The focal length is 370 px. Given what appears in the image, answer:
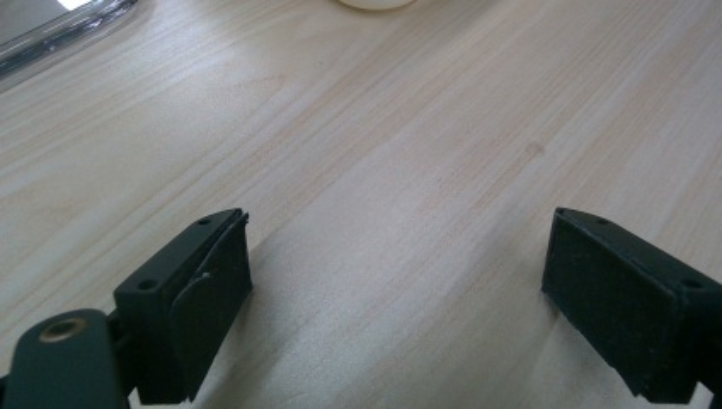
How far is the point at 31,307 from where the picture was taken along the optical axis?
0.10 m

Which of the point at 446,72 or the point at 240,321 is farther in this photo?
the point at 446,72

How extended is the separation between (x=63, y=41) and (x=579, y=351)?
0.21m

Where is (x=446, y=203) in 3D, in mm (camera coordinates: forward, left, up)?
(115, -27, 0)

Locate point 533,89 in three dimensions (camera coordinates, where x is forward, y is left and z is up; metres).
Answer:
(0.137, -0.064, 0.043)

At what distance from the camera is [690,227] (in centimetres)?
11.1

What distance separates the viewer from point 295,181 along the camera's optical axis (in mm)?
119

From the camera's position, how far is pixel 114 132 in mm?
127

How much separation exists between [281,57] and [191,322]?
4.41 inches

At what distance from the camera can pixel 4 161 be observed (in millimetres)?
122

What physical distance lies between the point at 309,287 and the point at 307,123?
0.06 m

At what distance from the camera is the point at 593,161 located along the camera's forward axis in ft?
0.40

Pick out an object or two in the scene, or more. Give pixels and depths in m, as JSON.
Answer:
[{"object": "light wood-grain tabletop", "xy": [409, 154], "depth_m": 0.124}]

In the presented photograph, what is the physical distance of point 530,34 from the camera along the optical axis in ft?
0.50

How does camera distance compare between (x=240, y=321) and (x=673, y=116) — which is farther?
(x=673, y=116)

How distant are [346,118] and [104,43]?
0.11 meters

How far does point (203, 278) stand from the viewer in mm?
69

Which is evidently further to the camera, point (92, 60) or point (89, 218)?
point (92, 60)
